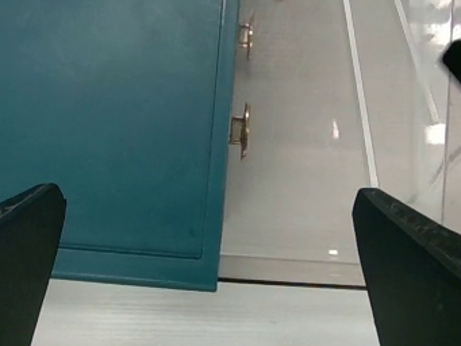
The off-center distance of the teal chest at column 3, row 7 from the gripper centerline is 10 cm to the left.
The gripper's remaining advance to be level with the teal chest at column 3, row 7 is 13 cm.
